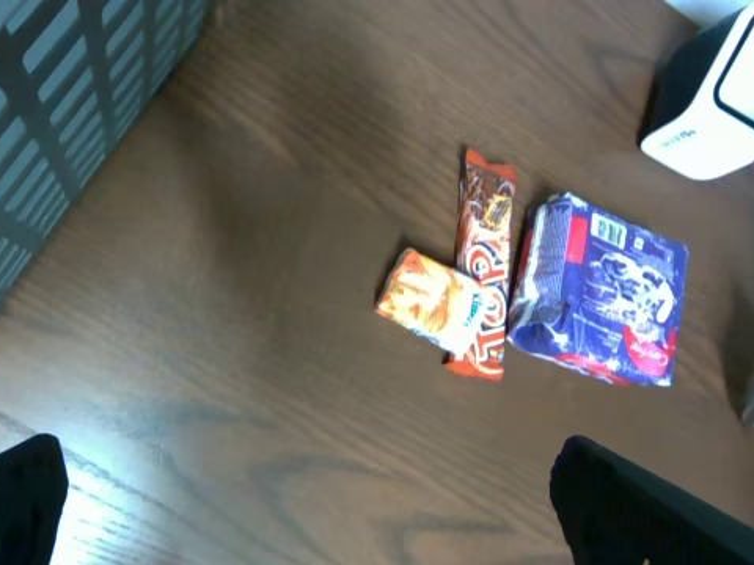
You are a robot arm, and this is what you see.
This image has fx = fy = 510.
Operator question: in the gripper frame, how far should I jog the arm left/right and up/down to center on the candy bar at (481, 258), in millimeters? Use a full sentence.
The sideways and vertical offset from the gripper's axis to the candy bar at (481, 258) is 137 millimeters right and 86 millimeters down.

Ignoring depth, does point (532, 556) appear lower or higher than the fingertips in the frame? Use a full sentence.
Point (532, 556) is lower in the frame.

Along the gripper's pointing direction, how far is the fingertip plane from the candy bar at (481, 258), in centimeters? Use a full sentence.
In the gripper's forward direction, the gap from the tips to the candy bar at (481, 258) measures 29.9 centimeters.

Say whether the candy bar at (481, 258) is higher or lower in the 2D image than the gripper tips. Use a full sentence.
In the 2D image, the candy bar at (481, 258) appears higher than the gripper tips.

